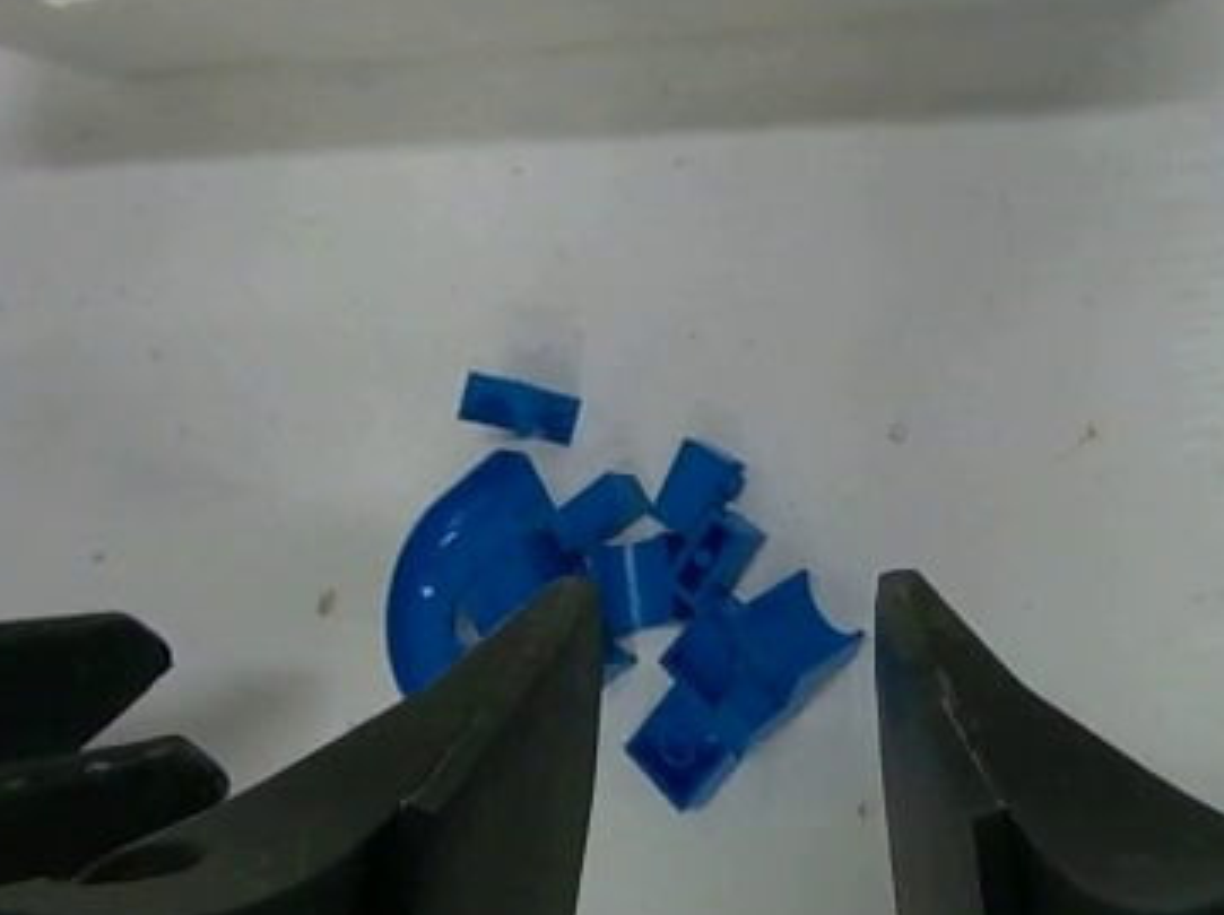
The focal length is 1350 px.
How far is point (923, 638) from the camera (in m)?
0.119
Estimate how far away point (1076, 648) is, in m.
0.213
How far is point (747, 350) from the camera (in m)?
0.243
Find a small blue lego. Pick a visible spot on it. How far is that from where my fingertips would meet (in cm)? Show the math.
Where the fingertips would meet: pixel (735, 603), depth: about 14.9 cm
Small blue lego: pixel (510, 404), depth: about 24.9 cm
Ahead = object depth - fingertip depth = 24.9 - 14.9 = 10.0 cm
Right of the fingertips: about -4.5 cm
Down from the fingertips: about -2.4 cm
Distance = sqrt(ahead^2 + right^2 + down^2) = sqrt(10.0^2 + (-4.5)^2 + (-2.4)^2) = 11.2 cm
